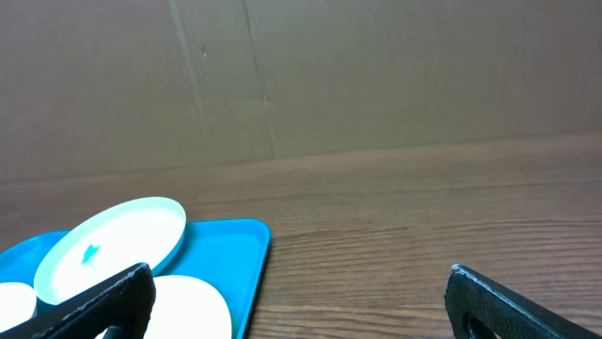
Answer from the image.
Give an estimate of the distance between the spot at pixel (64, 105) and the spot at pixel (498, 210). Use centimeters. 86.8cm.
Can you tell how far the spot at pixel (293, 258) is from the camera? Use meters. 0.367m.
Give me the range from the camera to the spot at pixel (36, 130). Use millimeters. 733mm.
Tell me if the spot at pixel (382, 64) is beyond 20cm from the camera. Yes.
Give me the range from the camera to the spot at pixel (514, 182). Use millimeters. 430mm.
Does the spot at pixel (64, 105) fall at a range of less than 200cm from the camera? Yes.
